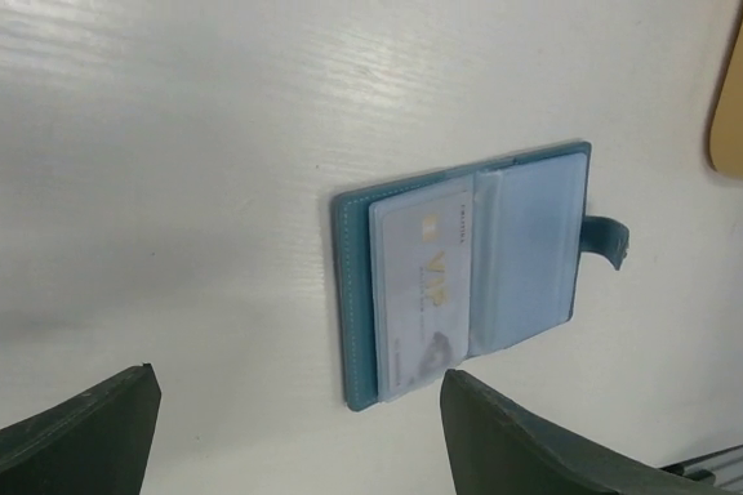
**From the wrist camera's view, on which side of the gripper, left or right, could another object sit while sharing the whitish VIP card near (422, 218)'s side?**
Right.

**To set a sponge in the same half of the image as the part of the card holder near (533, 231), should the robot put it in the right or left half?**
Right.

